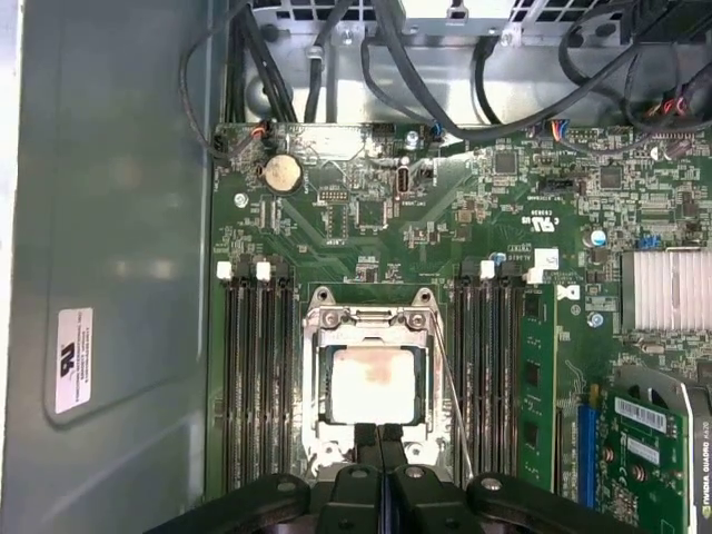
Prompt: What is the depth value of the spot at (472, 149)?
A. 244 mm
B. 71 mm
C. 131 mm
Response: A

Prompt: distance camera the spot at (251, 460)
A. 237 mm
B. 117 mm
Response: A

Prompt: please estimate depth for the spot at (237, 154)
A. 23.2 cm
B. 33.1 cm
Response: A

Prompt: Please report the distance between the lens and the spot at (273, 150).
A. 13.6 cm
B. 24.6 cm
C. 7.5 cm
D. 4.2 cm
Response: B

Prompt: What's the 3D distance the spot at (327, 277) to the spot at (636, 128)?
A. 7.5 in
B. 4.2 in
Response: A

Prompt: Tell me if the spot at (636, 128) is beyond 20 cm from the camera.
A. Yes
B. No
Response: A

